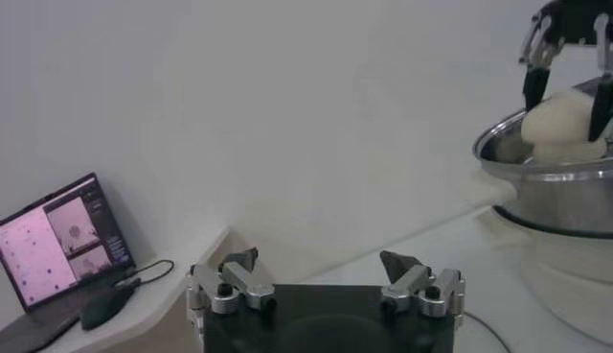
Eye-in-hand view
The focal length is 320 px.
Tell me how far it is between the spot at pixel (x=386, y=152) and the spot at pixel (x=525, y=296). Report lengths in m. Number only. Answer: 0.37
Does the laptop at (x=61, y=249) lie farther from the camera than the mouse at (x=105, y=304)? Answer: yes
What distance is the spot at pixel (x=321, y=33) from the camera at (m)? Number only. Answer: 0.65
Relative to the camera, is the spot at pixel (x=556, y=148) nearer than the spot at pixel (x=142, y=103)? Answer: yes
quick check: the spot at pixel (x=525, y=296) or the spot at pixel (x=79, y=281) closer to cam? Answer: spot at pixel (x=525, y=296)
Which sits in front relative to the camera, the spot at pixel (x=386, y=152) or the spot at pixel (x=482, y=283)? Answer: spot at pixel (x=482, y=283)
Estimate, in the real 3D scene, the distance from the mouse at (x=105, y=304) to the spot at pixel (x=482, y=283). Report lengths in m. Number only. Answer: 0.61
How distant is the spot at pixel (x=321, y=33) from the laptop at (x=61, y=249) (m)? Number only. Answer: 0.84
